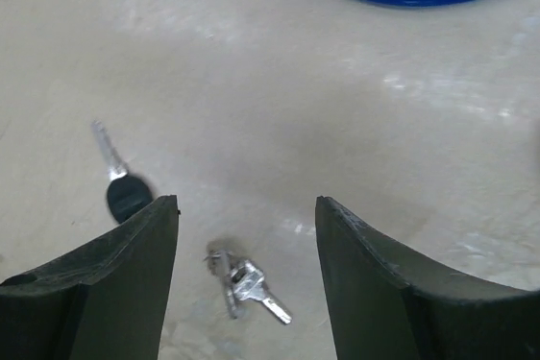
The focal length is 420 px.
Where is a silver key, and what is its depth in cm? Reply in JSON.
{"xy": [117, 169], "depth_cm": 23.4}
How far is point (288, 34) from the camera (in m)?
0.207
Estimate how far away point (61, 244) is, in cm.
24.8
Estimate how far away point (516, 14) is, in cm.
18.3
